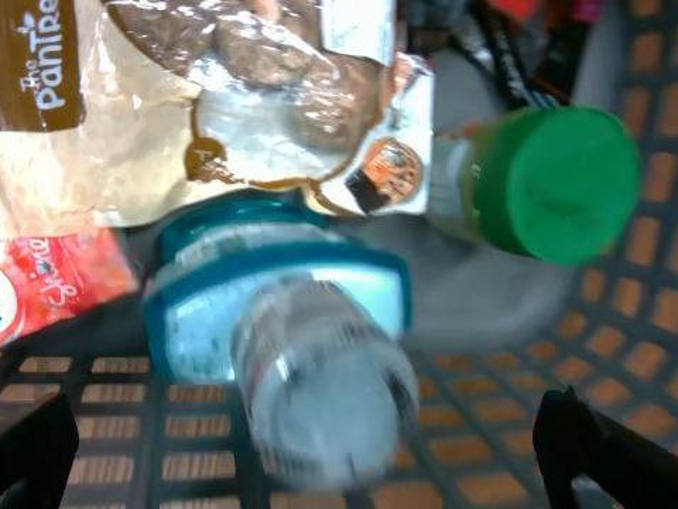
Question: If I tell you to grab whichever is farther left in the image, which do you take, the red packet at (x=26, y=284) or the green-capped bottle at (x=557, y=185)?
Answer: The red packet

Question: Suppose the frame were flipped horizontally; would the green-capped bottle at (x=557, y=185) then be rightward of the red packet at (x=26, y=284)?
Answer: No

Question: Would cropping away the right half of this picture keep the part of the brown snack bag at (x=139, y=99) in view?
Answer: Yes

